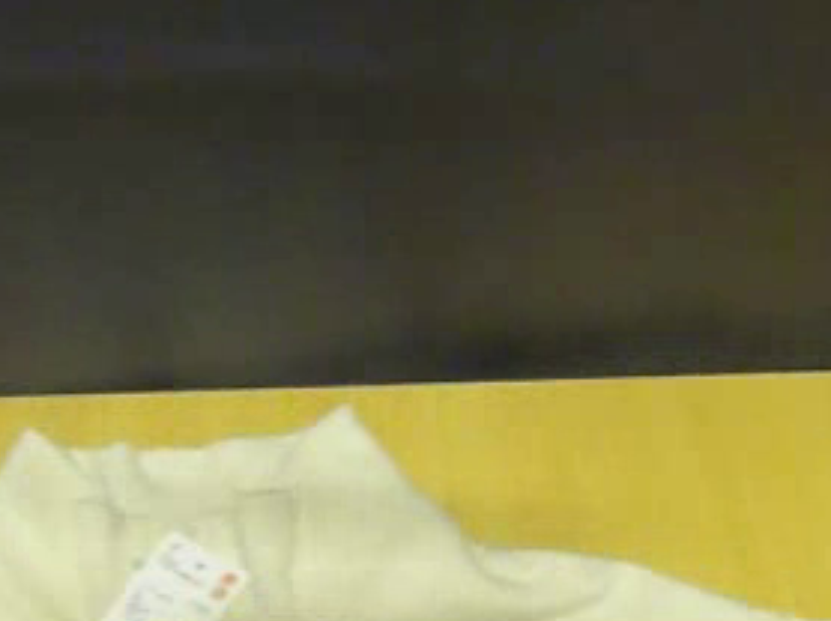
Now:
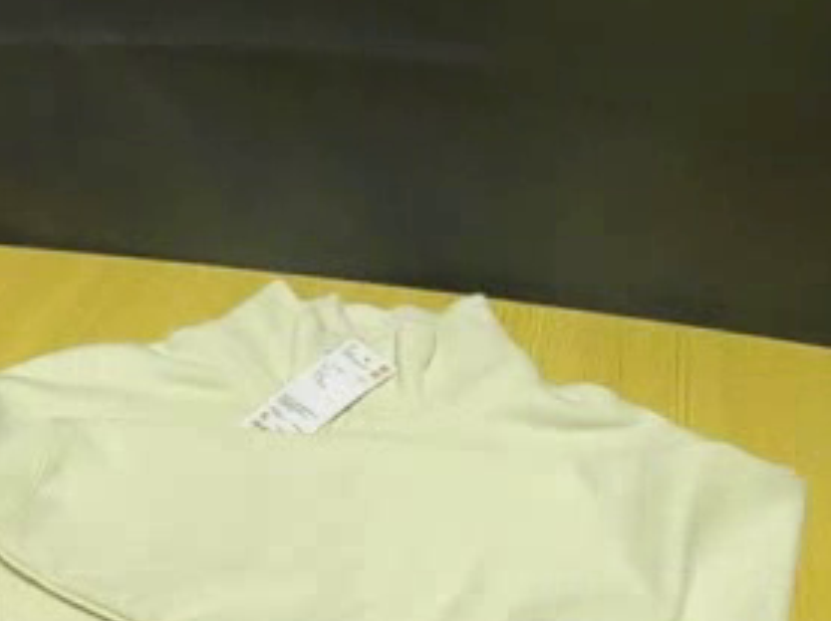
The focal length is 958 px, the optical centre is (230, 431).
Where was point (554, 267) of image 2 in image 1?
[450, 327]
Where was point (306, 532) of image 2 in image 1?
out of view
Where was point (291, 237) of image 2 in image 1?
[48, 348]
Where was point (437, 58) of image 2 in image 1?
[234, 62]
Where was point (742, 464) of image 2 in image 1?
out of view
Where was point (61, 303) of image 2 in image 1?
out of view
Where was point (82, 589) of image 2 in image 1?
out of view
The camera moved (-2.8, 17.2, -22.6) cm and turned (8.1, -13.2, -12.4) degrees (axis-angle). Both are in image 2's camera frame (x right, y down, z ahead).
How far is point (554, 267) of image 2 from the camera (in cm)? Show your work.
Same point in image 1: (450, 327)
Lens distortion: too large to triangulate
Depth ≈ 62.3 cm
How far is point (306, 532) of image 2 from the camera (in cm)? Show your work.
Same point in image 1: out of view, so can't triangulate
Depth ≈ 49.2 cm
